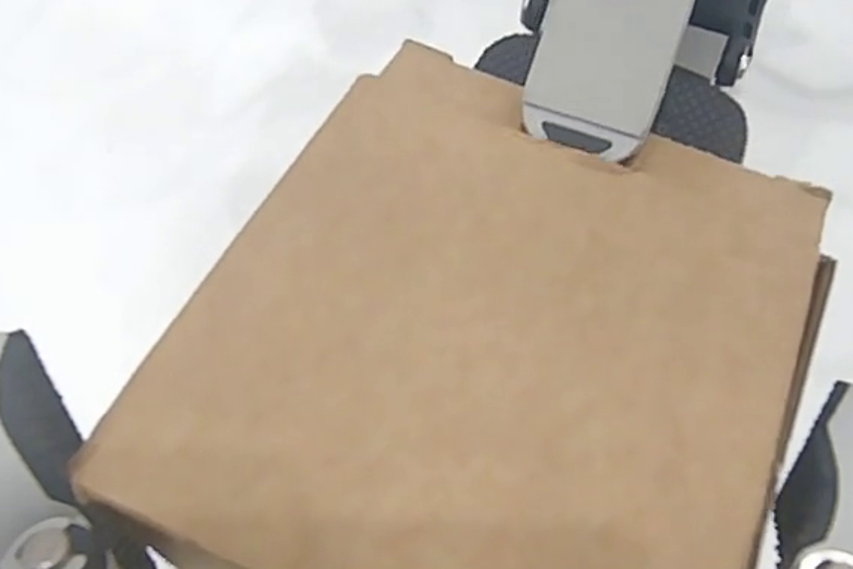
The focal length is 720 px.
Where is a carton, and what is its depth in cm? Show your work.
Location: (474, 390)
Edges: (190, 299), (770, 508)
Size in the image = √((770 − 190)² + (508 − 299)²) = 617 px
Physical size ≈ 8.4 cm
Depth = focal length × physical size / size in the image = 720 × 8.4 / 617 = 9.8 cm
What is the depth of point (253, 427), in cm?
9.3
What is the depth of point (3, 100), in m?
0.22
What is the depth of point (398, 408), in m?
0.10
